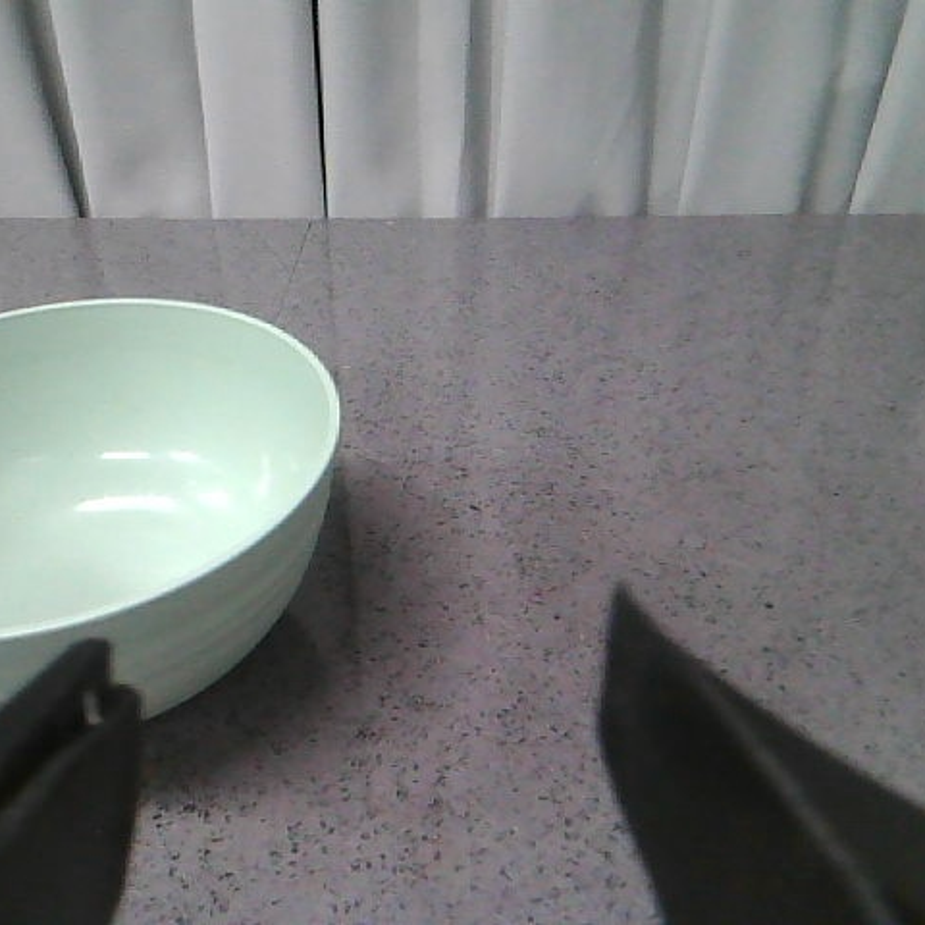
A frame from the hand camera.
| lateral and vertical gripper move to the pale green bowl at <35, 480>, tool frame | Left 5.4in, down 3.5in |
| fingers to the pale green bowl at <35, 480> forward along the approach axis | 10.9in |
